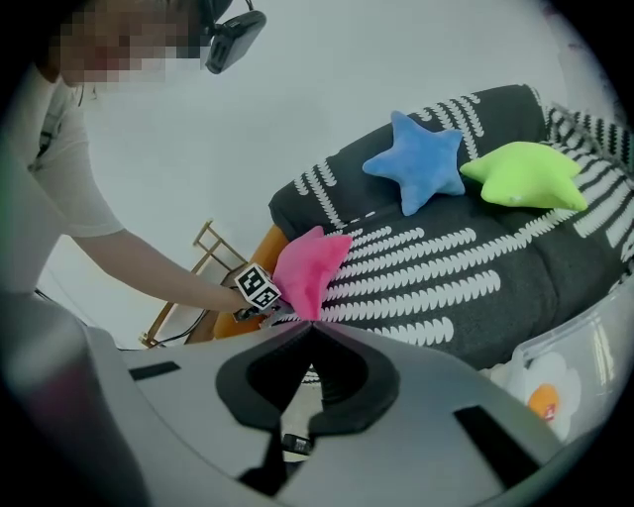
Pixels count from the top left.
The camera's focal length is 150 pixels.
Which lies at a shorter distance from the camera: point (360, 133) or point (424, 301)? Answer: That's point (424, 301).
The charcoal woven throw at (445, 266) from point (360, 133), distance? Answer in cm. Answer: That's roughly 58.8cm.
From where this photo was taken, how far away is point (242, 181)? Answer in cm. Answer: 74.9cm, roughly.
Please report the distance between the lens and the charcoal woven throw at (445, 266). Answer in cm. Answer: About 27.1cm.
Tell me if point (441, 199) is beyond 70cm from the camera. Write 1 for yes and 0 for no. Answer: 0
Estimate the camera's range to point (426, 171). Answer in cm. Answer: About 35.9cm.
